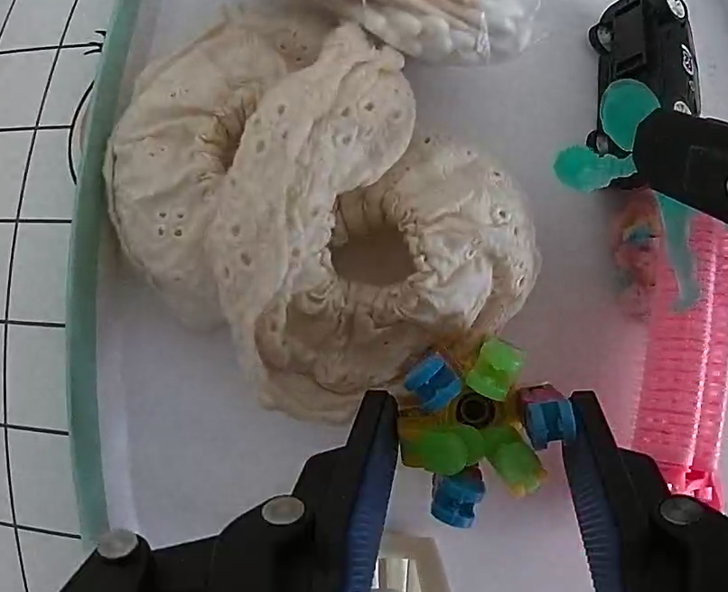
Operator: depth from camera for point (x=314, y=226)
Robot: around 112mm
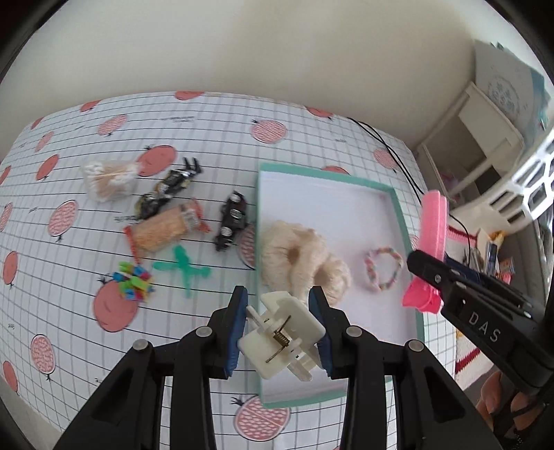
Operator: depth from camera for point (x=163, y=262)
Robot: around 228mm
